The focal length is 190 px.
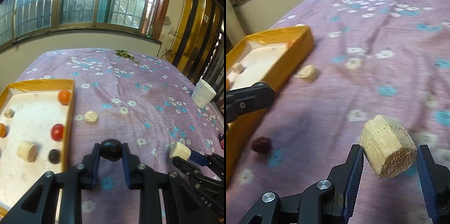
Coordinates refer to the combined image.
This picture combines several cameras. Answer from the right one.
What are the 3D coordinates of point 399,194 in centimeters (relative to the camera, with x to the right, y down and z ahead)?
(4.7, 6.8, 13.5)

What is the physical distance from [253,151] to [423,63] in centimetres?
24.8

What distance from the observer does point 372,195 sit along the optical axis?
0.143 meters

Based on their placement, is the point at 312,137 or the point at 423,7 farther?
the point at 423,7

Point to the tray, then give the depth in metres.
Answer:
(288,62), 0.291 metres

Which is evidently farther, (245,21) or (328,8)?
(245,21)

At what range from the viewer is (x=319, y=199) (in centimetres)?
7.5

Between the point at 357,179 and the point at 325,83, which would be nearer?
the point at 357,179

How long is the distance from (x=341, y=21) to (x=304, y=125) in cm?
27.1

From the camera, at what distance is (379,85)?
0.711 feet

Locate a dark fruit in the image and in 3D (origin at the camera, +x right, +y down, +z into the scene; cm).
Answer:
(261,144), at (-9.5, 3.9, 21.3)

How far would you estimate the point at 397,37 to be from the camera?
27.1 centimetres

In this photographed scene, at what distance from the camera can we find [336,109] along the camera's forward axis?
8.59 inches

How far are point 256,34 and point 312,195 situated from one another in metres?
0.441

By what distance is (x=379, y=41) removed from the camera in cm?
27.8

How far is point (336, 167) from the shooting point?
99 millimetres

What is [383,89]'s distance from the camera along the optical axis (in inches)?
8.31

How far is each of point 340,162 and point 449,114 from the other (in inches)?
4.63

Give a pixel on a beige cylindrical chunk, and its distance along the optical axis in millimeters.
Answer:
(387, 148), 104 millimeters

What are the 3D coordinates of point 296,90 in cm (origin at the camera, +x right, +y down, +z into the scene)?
(-6.3, -3.1, 27.2)
